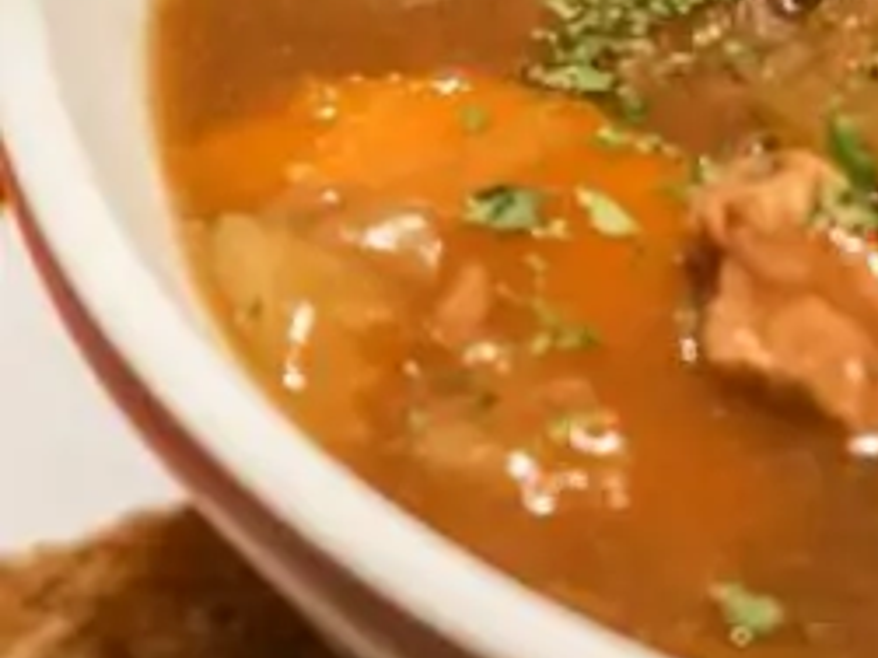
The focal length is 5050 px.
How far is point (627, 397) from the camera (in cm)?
36.9
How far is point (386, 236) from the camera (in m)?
0.381
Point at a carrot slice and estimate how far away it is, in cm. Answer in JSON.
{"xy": [383, 141], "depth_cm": 39.4}
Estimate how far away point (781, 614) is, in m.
0.350
